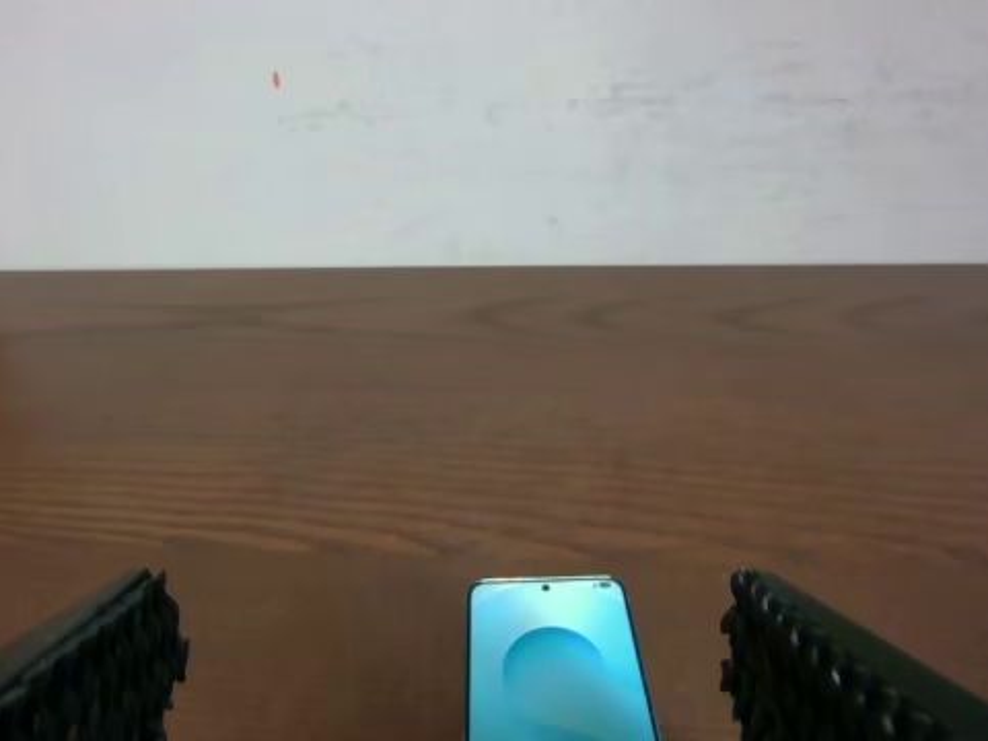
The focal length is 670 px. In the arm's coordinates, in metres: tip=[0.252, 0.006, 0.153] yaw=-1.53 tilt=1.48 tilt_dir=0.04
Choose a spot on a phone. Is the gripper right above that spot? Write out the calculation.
Phone: at (556, 680)
Spot straight below the gripper: below the image
Gap right in the image: about 0.032 m
Gap up in the image: about 0.093 m
Image right, in the arm's axes = (cos(yaw), sin(yaw)) = (cos(-1.53), sin(-1.53)) = (0.041, -0.999)
Image up, in the arm's axes = (-sin(yaw), cos(yaw)) = (0.999, 0.041)
Move = gap right * image right + gap up * image up = 0.032 * (0.041, -0.999) + 0.093 * (0.999, 0.041) = (0.094, -0.028) m
New position = tip + move = (0.252, 0.006) + (0.094, -0.028) = (0.346, -0.022) m
Distance to move = sqrt(0.094^2 + (-0.028)^2) = 0.098 m
Lined up (within 0.02 m)? 0.098 >= 0.02, so no
